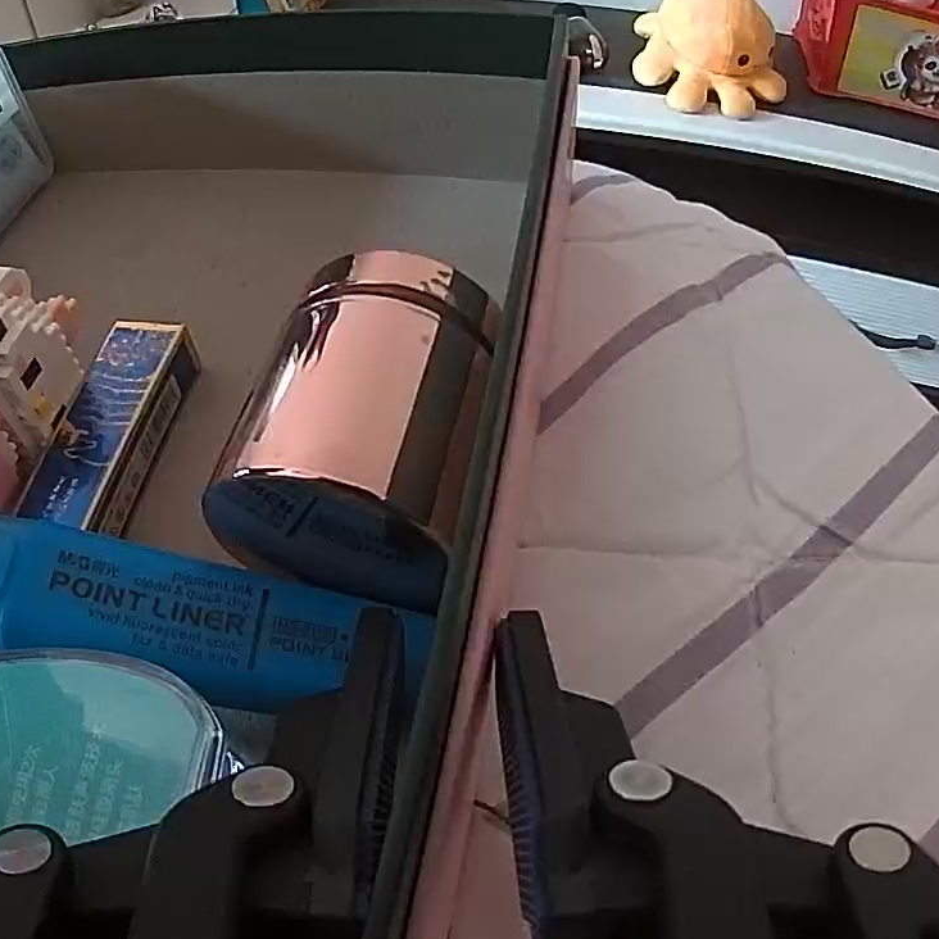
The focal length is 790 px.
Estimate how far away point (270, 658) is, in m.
0.124
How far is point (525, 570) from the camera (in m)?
0.154
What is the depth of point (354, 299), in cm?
14.0
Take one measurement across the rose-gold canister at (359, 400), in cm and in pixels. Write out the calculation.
Real span ≈ 6.2 cm
Endpoints: (311, 583), (398, 252)
Span in pixels = √((398 - 311)² + (583 - 252)²) = 342 px
